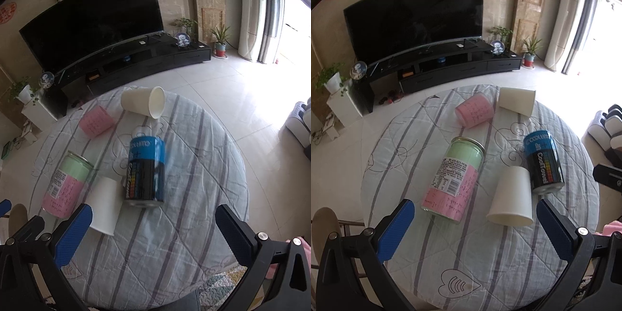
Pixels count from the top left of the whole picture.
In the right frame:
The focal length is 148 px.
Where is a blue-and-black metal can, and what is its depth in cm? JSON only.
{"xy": [543, 162], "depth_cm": 23.4}
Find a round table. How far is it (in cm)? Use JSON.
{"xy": [537, 261], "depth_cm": 19.9}
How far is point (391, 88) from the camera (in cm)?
153.8
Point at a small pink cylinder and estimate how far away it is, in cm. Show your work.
Position in the image: (474, 111)
Opposite edges: (466, 99), (482, 123)
Size in pixels = sqrt((482 - 466)^2 + (123 - 99)^2) = 29 px
Actual size: about 6.2 cm
Distance = focal length * actual size / size in pixels = 148 * 6.2 / 29 = 31.6 cm
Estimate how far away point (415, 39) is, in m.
1.080
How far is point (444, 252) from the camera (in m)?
0.208
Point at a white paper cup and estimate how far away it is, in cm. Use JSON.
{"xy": [512, 195], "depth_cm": 20.4}
